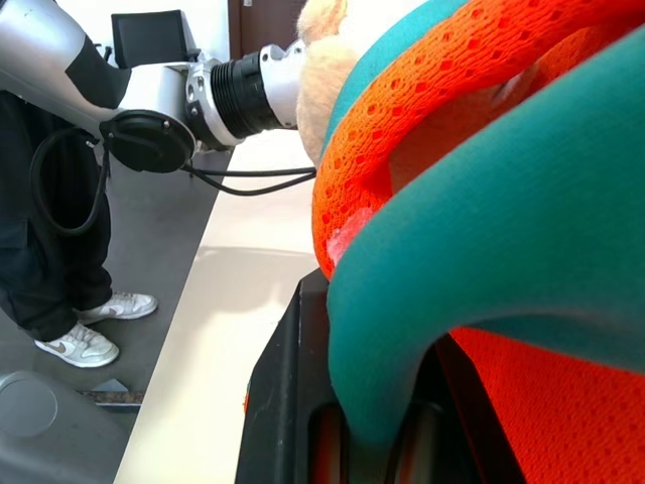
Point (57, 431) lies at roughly 34.8 cm from the camera.
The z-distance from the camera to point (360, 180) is 6.6 cm.
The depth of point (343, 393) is 5.6 cm.
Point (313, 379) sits 6.0 cm from the camera.
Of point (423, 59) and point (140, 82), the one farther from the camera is point (140, 82).
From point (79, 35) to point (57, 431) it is 32.5 cm.
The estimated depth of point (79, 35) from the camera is 26.7 cm.
